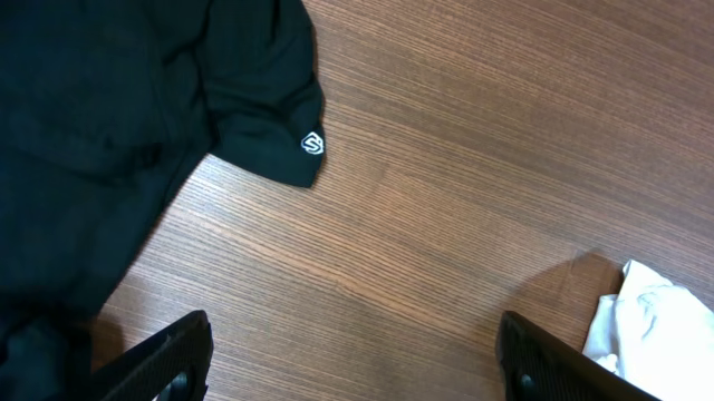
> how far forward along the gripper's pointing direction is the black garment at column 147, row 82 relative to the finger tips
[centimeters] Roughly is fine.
17
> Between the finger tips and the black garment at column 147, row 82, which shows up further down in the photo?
the finger tips
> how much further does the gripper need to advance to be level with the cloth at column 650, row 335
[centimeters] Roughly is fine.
13
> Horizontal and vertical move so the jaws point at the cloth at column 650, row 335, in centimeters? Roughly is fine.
right by 23; down by 14
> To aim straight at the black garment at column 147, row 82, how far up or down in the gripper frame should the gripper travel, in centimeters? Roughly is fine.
up by 4
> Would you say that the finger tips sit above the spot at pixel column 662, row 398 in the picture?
yes
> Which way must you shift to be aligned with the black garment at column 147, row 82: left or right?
left
